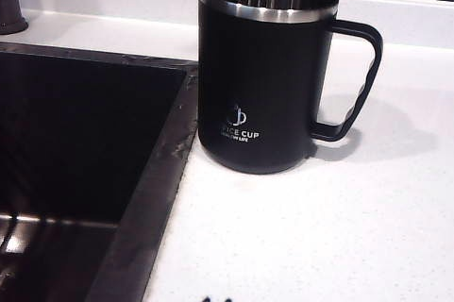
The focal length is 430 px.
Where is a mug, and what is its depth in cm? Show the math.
Position in the image: (267, 76)
Edges: (199, 73), (376, 74)
Size in the image = √((376 - 199)² + (74 - 73)²) = 177 px
True size ≈ 11.0 cm
Depth = focal length × true size / size in the image = 430 × 11.0 / 177 = 26.7 cm
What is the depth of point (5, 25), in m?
0.446
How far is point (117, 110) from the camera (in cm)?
42.7
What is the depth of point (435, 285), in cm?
22.2
